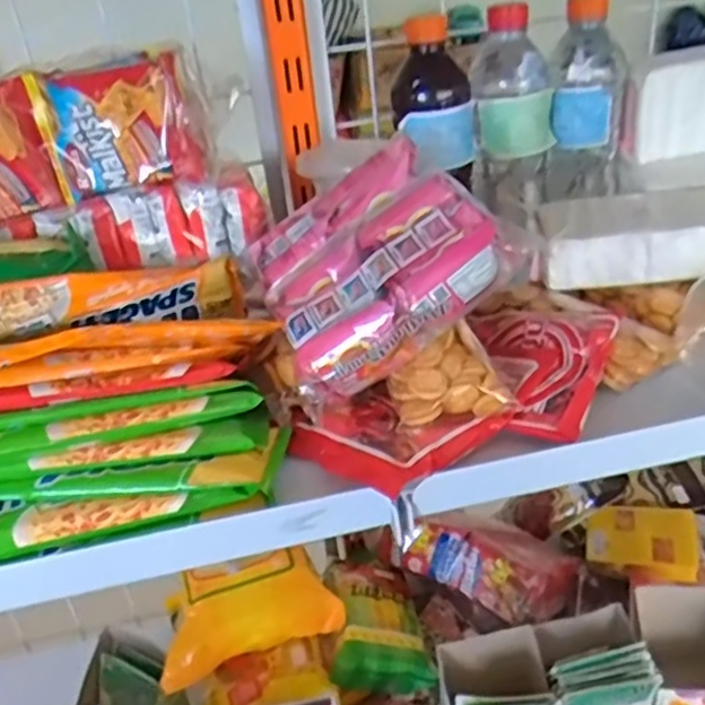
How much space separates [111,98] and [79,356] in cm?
17.3

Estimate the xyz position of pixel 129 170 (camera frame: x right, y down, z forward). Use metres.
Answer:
(-0.154, -0.126, 0.512)

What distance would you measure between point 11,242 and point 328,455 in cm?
26.3

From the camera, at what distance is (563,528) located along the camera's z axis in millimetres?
805

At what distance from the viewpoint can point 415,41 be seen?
22.64 inches

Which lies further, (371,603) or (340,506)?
(371,603)

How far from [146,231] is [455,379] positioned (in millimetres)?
251

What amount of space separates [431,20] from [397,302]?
268 millimetres

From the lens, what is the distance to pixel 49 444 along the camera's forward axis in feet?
1.385

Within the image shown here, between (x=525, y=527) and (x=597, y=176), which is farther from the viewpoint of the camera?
(x=525, y=527)

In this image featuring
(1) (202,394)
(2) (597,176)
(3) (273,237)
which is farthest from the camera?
(2) (597,176)

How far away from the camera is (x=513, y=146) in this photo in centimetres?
59.8

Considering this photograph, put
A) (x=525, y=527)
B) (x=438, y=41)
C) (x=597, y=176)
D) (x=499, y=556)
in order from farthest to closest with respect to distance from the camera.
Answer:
(x=525, y=527) > (x=499, y=556) > (x=597, y=176) > (x=438, y=41)

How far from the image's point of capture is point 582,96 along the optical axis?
0.595m

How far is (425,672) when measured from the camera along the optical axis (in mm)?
637

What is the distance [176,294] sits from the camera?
0.517 meters

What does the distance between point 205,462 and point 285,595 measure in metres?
0.272

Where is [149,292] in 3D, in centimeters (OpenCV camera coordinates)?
(-13.6, -4.1, 49.8)

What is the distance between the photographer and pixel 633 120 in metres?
0.629

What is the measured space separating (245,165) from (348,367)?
26.5cm

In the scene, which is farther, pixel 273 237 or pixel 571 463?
pixel 273 237

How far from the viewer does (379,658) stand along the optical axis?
2.088 ft

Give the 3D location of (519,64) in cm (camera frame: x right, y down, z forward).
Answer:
(13.0, -22.5, 58.1)
